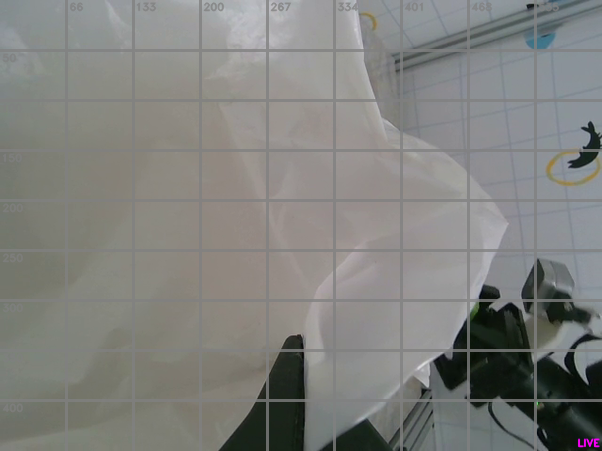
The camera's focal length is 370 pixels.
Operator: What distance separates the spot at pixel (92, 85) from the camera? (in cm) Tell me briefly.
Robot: Estimated at 21.1 cm.
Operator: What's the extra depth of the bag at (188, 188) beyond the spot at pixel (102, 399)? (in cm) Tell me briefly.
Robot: by 6.4 cm
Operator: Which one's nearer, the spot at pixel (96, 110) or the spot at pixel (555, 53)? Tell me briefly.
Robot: That would be the spot at pixel (96, 110).
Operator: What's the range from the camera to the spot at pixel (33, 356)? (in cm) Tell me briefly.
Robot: It's 18.2 cm away.
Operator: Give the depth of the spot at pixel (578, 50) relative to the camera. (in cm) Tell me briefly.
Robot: It's roughly 66.6 cm from the lens.
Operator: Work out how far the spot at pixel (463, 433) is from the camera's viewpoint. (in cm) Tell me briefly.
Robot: Depth: 76.8 cm.
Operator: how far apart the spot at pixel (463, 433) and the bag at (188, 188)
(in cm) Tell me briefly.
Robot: Looks like 80.1 cm.
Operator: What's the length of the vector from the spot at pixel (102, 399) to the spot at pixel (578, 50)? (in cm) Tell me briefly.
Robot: It's about 87.8 cm.
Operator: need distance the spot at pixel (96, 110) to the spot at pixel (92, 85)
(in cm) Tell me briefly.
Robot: I get 1.4 cm.
